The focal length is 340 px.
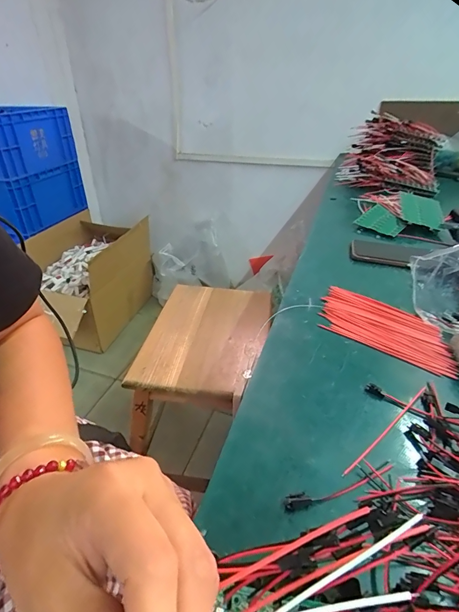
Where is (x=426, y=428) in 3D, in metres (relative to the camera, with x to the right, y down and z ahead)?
(0.181, 0.111, 0.328)

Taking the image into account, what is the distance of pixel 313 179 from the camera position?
1.215 m

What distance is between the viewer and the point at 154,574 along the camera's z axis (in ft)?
0.387

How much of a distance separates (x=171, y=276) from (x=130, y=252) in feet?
0.707

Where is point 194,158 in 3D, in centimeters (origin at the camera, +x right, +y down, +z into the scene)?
(-16.4, -68.2, 150.9)

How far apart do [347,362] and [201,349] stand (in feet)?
1.324

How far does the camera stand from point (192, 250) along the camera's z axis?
163.6 centimetres

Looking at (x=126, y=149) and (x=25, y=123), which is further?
(x=126, y=149)

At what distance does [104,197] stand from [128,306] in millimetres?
663

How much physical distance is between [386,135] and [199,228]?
868 millimetres

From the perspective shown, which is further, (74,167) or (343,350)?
(74,167)

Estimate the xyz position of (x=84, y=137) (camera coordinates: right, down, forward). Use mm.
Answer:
(-721, -835, 1600)

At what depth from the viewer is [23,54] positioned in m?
1.305

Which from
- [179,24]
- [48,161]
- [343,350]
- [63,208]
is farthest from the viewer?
[63,208]

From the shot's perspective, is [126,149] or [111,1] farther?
[126,149]

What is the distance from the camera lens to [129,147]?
1594mm

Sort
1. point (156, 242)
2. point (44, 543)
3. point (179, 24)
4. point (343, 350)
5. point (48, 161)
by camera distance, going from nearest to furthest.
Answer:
point (44, 543), point (343, 350), point (179, 24), point (48, 161), point (156, 242)

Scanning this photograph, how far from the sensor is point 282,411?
0.339 meters

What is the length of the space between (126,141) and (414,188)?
1.317 metres

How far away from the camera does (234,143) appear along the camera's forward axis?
140.1 cm

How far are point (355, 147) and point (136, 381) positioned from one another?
36.48 inches

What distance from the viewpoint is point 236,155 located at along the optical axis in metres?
1.416

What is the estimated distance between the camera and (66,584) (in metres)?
0.136
